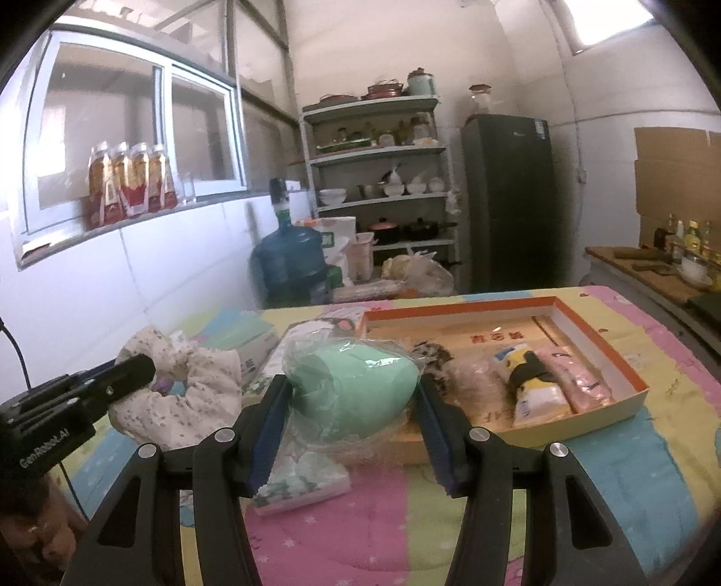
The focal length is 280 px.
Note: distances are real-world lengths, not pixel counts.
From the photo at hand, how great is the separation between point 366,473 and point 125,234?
2.020ft

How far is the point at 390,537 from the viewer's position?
13.8 centimetres

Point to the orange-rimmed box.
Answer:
(610, 362)

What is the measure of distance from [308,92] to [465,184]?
5.029 ft

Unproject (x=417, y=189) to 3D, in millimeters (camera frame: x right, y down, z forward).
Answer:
(442, -831, 1791)

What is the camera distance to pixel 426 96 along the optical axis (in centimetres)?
145.9

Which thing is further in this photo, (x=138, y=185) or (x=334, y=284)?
(x=334, y=284)

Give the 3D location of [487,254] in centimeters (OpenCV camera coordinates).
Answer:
(91.3, -37.4, 174.1)

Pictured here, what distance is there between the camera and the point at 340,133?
1902mm

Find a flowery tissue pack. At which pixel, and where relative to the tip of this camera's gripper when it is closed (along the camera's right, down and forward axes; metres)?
(302,482), offset (-0.037, 0.083, 0.033)

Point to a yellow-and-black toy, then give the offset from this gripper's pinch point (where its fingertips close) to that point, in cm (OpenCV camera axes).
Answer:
(532, 383), offset (15.1, 2.8, 6.8)

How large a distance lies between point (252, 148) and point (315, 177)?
1.871 feet

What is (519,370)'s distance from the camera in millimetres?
219

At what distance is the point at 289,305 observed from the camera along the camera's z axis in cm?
106.5

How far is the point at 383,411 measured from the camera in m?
0.095

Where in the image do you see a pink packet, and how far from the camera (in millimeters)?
(581, 383), 192 millimeters

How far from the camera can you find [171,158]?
62.6 centimetres

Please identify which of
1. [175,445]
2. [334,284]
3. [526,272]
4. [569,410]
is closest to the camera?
[175,445]

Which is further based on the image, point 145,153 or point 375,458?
point 145,153

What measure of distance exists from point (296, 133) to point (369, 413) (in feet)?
7.971

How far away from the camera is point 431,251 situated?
2.002 m

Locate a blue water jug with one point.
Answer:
(289, 266)
